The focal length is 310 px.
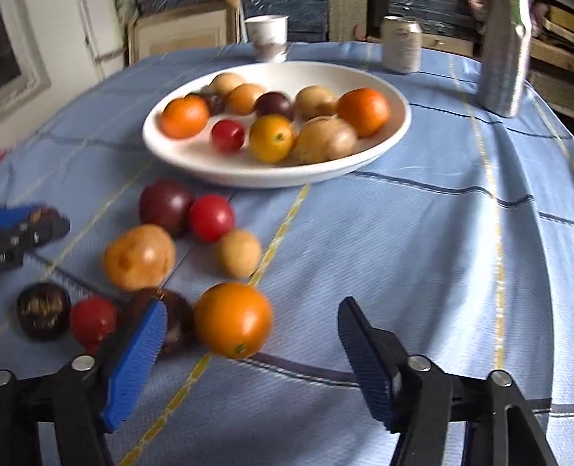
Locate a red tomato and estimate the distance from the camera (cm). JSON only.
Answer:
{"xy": [93, 320], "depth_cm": 13.4}

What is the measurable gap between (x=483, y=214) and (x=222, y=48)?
24.81 inches

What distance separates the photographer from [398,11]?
962 mm

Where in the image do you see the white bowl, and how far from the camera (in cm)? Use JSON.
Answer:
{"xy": [301, 173], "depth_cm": 19.2}

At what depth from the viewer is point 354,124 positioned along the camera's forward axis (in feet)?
0.822

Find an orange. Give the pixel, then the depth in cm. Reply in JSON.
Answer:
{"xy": [233, 320], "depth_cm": 12.8}

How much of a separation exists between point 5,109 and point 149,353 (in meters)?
1.490

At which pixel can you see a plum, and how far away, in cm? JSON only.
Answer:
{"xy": [165, 204], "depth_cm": 18.5}

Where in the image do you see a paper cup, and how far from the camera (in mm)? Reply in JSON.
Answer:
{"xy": [268, 36], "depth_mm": 442}

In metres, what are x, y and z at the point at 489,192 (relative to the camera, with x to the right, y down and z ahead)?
(0.171, -0.032, 0.216)

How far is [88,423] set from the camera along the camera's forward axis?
1.78 inches

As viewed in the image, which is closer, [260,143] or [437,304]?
[437,304]

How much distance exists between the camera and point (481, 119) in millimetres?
315

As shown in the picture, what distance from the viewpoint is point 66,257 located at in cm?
19.9

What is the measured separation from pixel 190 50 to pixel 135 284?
2.241ft

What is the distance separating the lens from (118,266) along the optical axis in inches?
5.92

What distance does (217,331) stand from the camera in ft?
0.414

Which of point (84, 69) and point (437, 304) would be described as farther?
point (84, 69)

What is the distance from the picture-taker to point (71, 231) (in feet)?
0.717

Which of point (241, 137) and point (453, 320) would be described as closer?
point (453, 320)

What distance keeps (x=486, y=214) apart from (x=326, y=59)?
414 millimetres

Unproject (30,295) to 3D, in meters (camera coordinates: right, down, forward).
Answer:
(-0.168, 0.044, 0.148)

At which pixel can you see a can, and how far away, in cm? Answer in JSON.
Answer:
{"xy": [401, 44], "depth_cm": 38.4}
